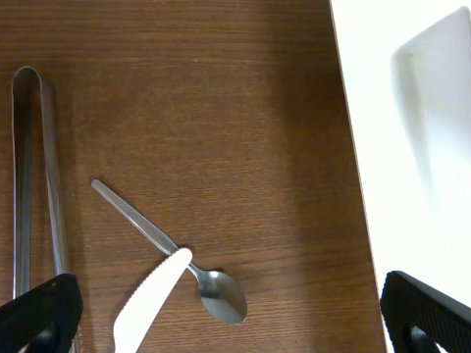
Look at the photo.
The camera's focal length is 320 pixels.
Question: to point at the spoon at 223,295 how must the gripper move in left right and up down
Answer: Left: 0.006 m and down: 0.092 m.

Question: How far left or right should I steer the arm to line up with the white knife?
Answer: Left: 0.065 m.

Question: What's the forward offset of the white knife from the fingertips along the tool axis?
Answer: About 0.082 m.

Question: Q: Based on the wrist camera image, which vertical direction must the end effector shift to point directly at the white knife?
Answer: Down.

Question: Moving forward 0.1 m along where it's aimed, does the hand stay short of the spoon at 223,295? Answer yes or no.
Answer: No.

